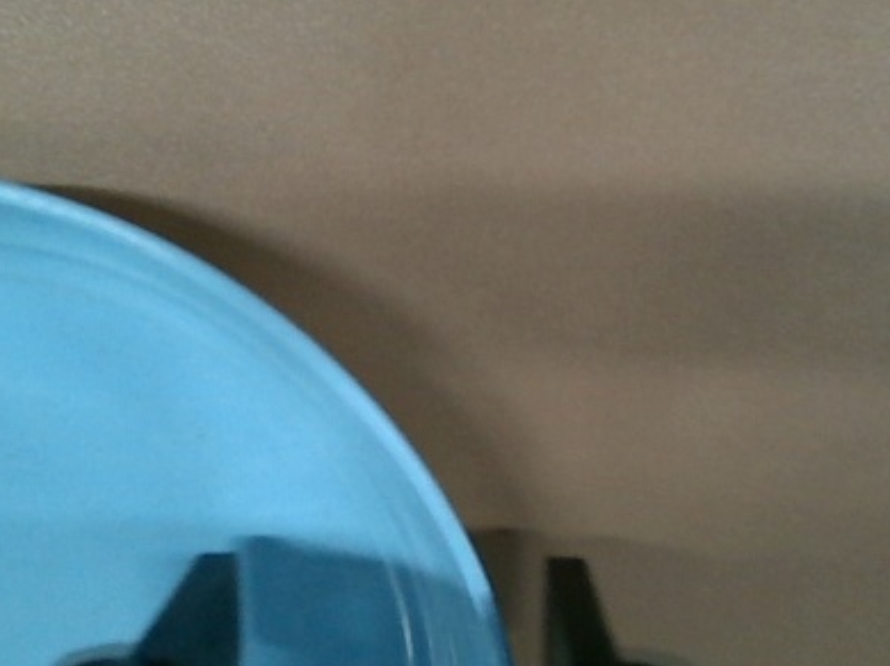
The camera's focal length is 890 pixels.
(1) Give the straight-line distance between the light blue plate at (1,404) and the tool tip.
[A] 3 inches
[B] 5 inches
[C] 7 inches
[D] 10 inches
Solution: [A] 3 inches
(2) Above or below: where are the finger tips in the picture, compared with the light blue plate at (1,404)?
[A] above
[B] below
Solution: [B] below
